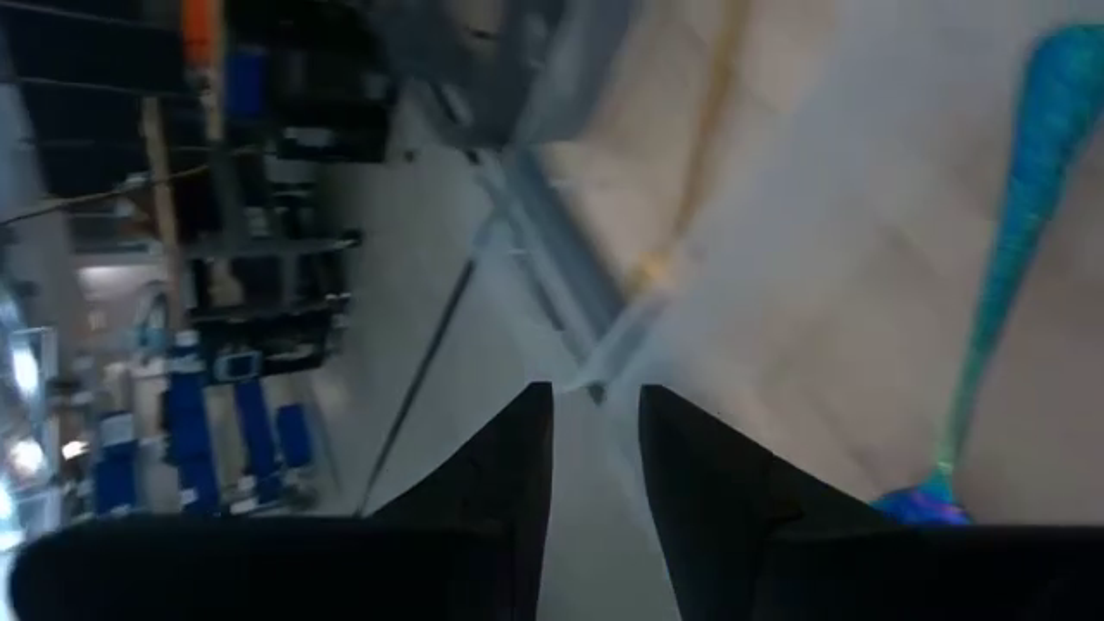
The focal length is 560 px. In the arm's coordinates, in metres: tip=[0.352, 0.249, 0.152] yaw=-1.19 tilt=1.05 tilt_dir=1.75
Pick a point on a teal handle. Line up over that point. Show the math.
Teal handle: pixel (1018, 206)
Where the gripper would land: (976, 332)
Gap right in the image ≈ 0.011 m
Gap up in the image ≈ 0.041 m
Image right, in the arm's axes = (cos(yaw), sin(yaw)) = (cos(-1.19), sin(-1.19)) = (0.372, -0.928)
Image up, in the arm's axes = (-sin(yaw), cos(yaw)) = (0.928, 0.372)
Move = gap right × image right + gap up × image up = 0.011 × (0.372, -0.928) + 0.041 × (0.928, 0.372) = (0.042, 0.005) m
Target = tip + move = (0.352, 0.249) + (0.042, 0.005) = (0.394, 0.254) m
Length of the move = √(0.042² + 0.005²) = 0.042 m
Lined up already (within 0.02 m)? 0.042 ≥ 0.02, so no
